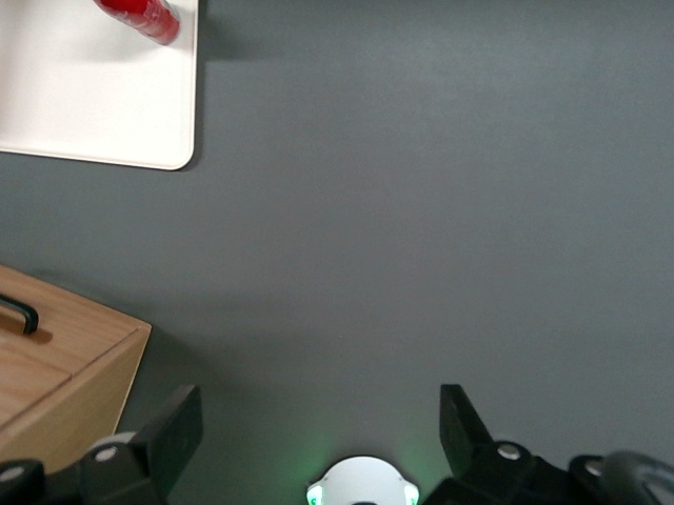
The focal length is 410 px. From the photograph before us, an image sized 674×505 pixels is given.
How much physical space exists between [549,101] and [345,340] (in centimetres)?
44.8

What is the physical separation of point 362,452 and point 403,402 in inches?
4.48

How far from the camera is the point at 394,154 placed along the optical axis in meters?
0.568

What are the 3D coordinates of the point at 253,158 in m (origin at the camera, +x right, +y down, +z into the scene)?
(-0.124, -0.133, 0.569)

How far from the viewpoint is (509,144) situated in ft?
1.856

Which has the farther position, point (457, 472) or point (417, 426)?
point (417, 426)

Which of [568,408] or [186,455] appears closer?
[186,455]

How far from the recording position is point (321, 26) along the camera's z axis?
0.536m

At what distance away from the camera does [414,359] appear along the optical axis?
2.079 feet

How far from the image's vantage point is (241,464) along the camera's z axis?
0.672m

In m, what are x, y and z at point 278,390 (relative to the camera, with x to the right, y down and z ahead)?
(-0.101, 0.219, 0.644)

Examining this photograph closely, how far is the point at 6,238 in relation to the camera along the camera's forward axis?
1.941 feet

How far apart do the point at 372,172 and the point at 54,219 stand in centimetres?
46.7

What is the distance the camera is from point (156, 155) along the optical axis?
566 millimetres

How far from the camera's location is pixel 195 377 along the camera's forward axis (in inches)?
25.18

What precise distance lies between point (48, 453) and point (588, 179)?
2.548ft

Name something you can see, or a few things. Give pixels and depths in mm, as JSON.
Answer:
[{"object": "tray", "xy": [95, 104], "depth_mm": 553}]

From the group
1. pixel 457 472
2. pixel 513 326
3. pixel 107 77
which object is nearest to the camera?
pixel 457 472
